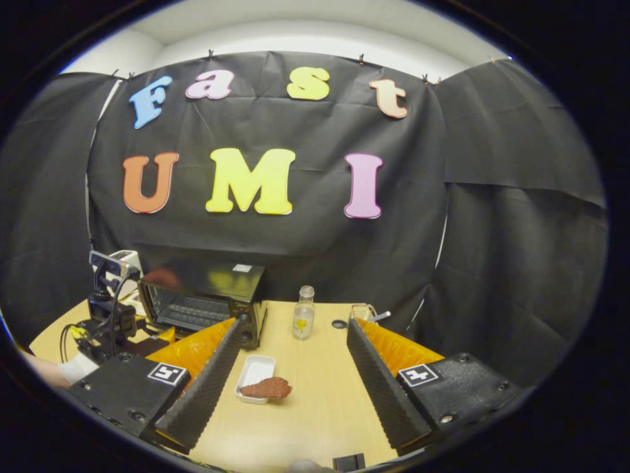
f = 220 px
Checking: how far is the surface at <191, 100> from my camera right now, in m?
Roughly 0.641m from the viewpoint.
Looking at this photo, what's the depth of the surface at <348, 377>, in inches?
About 15.2in from the camera.
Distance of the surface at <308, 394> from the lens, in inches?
Estimated at 12.9in.
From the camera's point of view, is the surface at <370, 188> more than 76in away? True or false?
false
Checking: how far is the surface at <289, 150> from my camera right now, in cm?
Roughly 77.2cm.
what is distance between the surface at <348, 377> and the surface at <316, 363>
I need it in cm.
I'd say 9.1cm.
